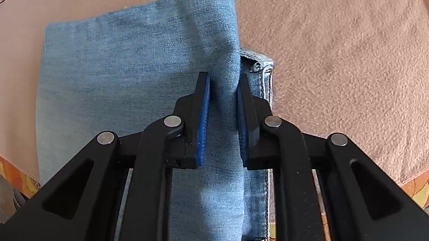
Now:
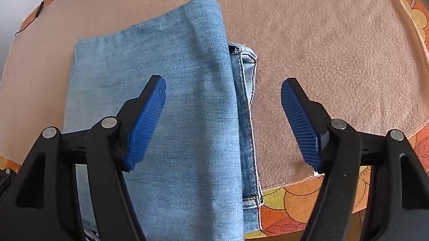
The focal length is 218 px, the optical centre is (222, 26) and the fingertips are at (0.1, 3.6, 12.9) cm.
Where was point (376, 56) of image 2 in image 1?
[409, 74]
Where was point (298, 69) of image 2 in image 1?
[324, 85]
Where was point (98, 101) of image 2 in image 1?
[70, 109]
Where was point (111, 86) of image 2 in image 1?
[82, 92]
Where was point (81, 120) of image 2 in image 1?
[54, 127]
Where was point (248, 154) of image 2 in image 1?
[260, 198]
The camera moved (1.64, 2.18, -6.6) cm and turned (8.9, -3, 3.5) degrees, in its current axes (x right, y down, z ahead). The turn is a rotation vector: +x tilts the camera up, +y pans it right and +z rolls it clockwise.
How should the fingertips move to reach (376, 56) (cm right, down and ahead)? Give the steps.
In image 1: (409, 74)
Lens distortion: too large to triangulate
Depth ≈ 18.8 cm
Right of the camera ≈ 16.4 cm
Down from the camera ≈ 3.2 cm
From the fingertips = (right, down, depth) − fingertips = (16.4, 3.2, 18.8) − (0.1, 3.6, 12.9) = (16.3, -0.4, 5.9) cm
Between the fingers? no
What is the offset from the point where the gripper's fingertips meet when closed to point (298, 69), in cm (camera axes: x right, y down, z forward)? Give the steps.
In image 1: (324, 85)
Lens distortion: too large to triangulate
Depth ≈ 21.3 cm
Right of the camera ≈ 7.9 cm
Down from the camera ≈ 4.5 cm
From the fingertips = (right, down, depth) − fingertips = (7.9, 4.5, 21.3) − (0.1, 3.6, 12.9) = (7.8, 0.9, 8.4) cm
Between the fingers? no
